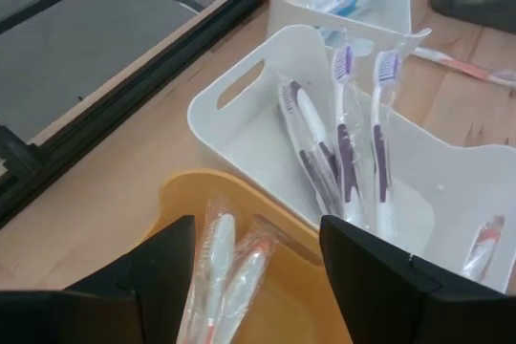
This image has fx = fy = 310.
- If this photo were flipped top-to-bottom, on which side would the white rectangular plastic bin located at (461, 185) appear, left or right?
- right
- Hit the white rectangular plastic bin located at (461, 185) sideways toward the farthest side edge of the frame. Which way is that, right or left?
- left
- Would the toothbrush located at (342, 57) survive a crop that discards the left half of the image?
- yes
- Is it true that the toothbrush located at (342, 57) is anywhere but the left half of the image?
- yes
